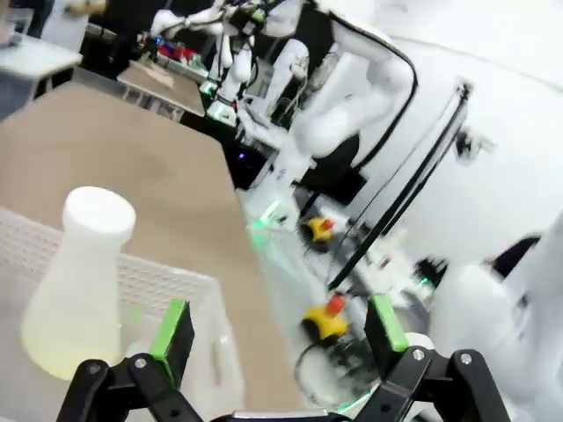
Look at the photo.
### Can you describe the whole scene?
The view is tilted and shows black gripper fingers with green pads over a brown tabletop. At the left is a white perforated bin with a flask-shaped container in it that has a white top and a pale yellow base. Behind the table are white robot arms, red and yellow emergency stop buttons, and another table with items on it.

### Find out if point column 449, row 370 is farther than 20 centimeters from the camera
no

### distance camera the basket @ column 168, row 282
around 33.4 centimeters

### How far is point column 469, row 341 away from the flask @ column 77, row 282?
around 46.0 centimeters

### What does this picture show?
A wrist camera view of an open gripper above a table with a white bin holding a pale, white-topped container, with robot arms in the background.

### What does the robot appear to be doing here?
Handling labware at a bin

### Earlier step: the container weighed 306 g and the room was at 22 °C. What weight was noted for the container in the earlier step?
306 g

